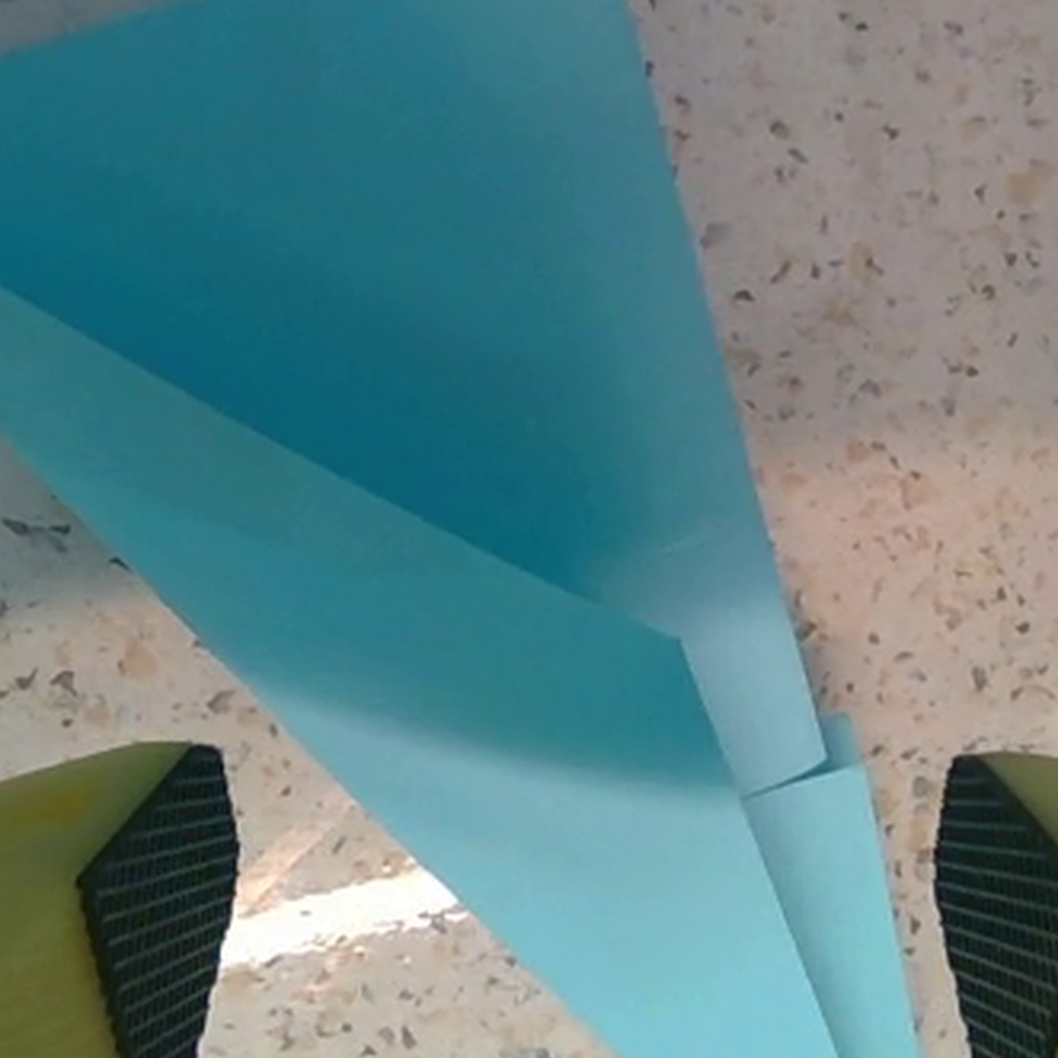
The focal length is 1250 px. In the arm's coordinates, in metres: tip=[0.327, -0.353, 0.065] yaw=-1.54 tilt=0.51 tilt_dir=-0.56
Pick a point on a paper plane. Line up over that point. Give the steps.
Paper plane: at (410, 449)
Spot straight below the gripper: (485, 666)
Gap right in the image ≈ -0.005 m
Gap up in the image ≈ 0.020 m
Image right, in the arm's axes = (cos(yaw), sin(yaw)) = (cos(-1.54), sin(-1.54)) = (0.031, -1.000)
Image up, in the arm's axes = (-sin(yaw), cos(yaw)) = (1.000, 0.031)
Move = gap right × image right + gap up × image up = -0.005 × (0.031, -1.000) + 0.020 × (1.000, 0.031) = (0.020, 0.006) m
Target = tip + move = (0.327, -0.353) + (0.020, 0.006) = (0.347, -0.347) m
Distance to move = √(0.020² + 0.006²) = 0.021 m
Lined up before the move (within 0.02 m)? 0.021 ≥ 0.02, so no
